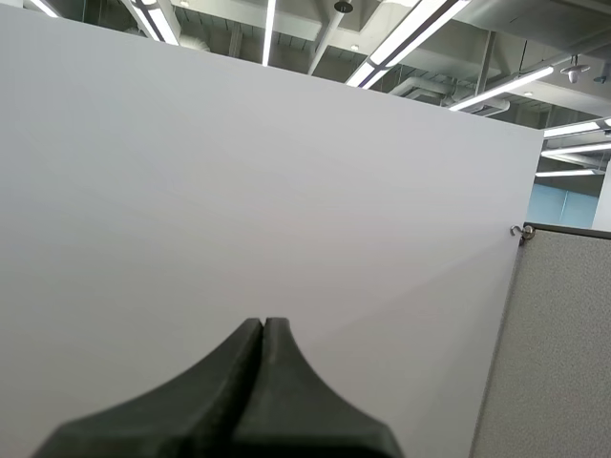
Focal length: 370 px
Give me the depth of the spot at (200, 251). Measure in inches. 19.7 in or so.
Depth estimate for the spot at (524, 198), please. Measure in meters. 0.555 m.
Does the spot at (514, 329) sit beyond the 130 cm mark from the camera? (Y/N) N
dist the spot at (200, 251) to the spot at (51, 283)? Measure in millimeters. roughly 197 mm
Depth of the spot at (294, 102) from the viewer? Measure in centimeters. That's 49.1 cm.
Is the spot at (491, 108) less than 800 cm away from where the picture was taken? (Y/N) Y
